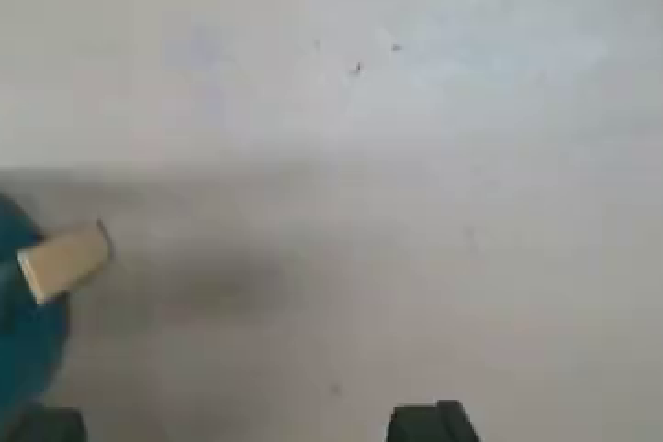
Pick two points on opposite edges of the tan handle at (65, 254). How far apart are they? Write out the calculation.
Actual size ≈ 3.8 cm
Endpoints: (57, 235), (78, 284)
Apparent size = √((78 − 57)² + (284 − 235)²) = 53 px
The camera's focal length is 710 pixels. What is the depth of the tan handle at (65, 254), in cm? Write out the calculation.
Distance from the camera = focal length × actual size / apparent size = 710 × 3.8 / 53 = 50.9 cm
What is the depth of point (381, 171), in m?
0.566
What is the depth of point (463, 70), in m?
0.552
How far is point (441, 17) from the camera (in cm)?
54.8
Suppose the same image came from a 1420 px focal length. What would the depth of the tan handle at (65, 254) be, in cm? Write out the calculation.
Distance from the camera = focal length × actual size / apparent size = 1420 × 3.8 / 53 = 101.8 cm
